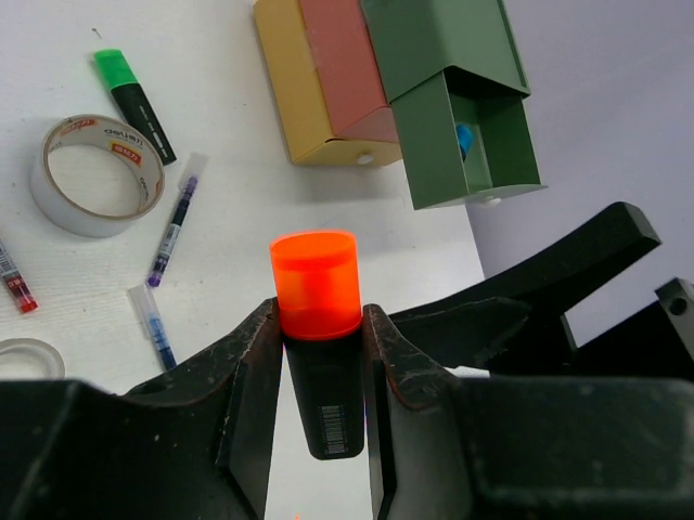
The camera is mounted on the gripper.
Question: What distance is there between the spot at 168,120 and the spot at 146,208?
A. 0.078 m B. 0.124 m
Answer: B

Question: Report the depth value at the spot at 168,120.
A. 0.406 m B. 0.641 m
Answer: A

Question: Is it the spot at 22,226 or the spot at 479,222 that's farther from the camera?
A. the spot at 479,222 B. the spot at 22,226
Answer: A

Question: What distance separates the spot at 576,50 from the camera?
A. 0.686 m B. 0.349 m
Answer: A

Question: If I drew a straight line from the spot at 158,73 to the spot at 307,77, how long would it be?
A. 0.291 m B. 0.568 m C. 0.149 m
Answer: C

